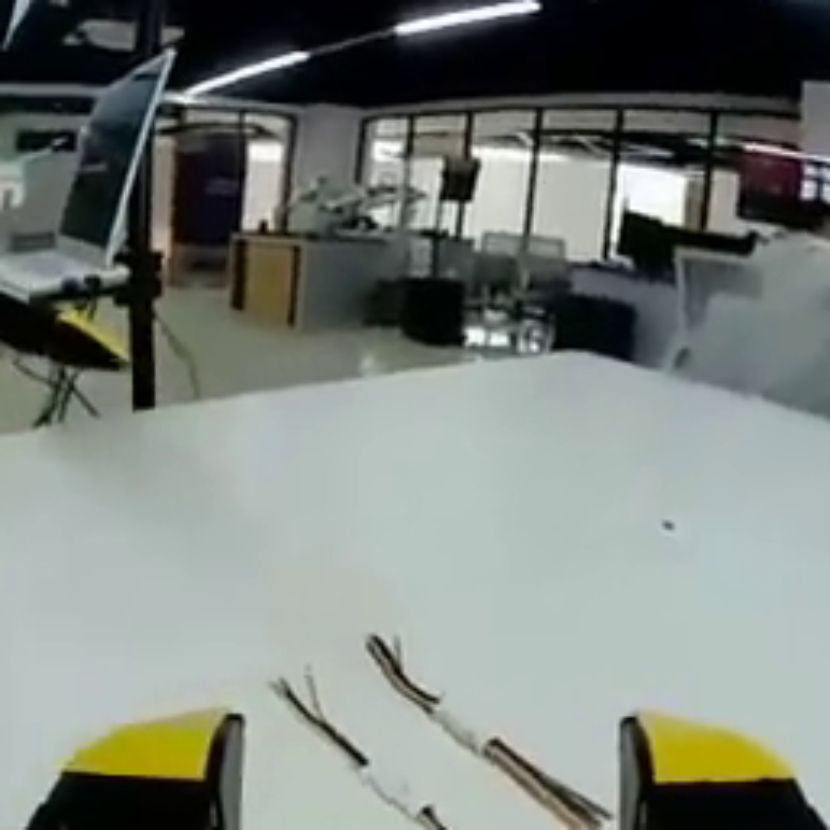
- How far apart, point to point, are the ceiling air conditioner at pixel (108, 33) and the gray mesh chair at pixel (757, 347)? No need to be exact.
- About 5849 mm, straight-line.
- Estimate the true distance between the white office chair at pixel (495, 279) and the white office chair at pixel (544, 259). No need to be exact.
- They're about 466 mm apart.
